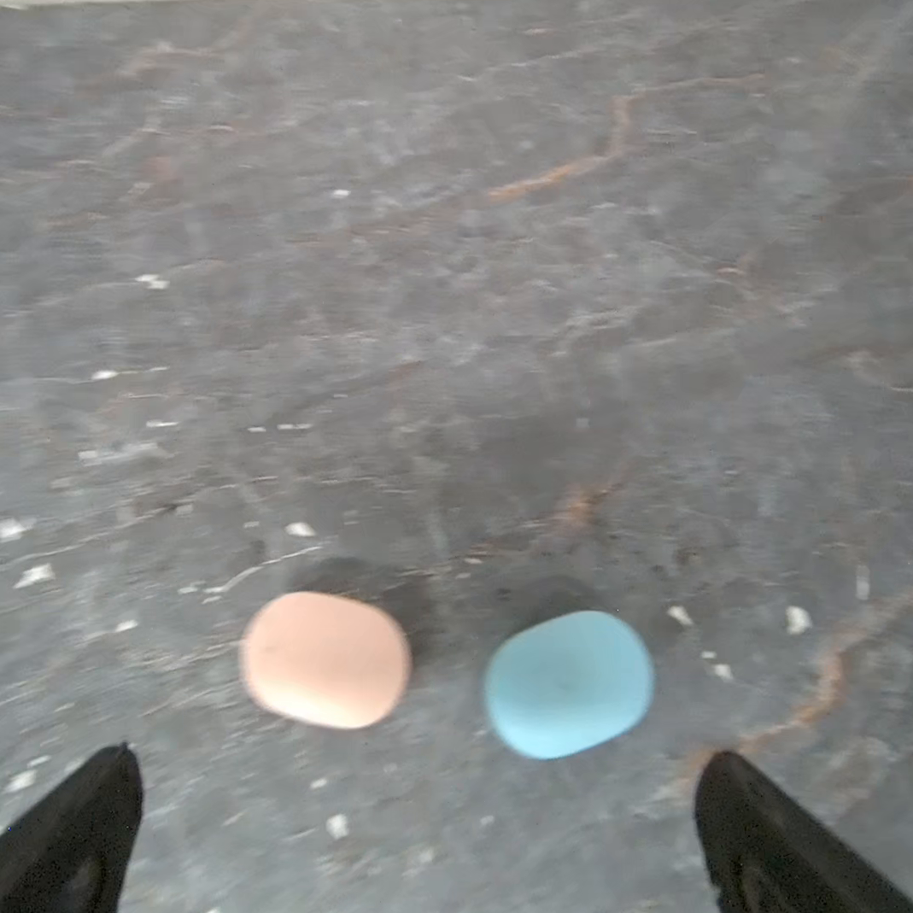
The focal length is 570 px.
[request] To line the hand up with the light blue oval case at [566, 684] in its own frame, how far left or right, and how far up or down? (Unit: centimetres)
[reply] The gripper should go 4.8 centimetres to the right and 7.3 centimetres down.
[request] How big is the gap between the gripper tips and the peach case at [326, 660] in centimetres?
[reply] Something like 11.8 centimetres.
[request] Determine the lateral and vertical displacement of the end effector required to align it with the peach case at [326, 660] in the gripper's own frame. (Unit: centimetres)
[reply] To line the gripper up with the peach case at [326, 660] in its own frame, it should move 3.7 centimetres to the left and 6.7 centimetres down.
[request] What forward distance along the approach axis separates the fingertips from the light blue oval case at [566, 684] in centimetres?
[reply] Around 8.6 centimetres to go.
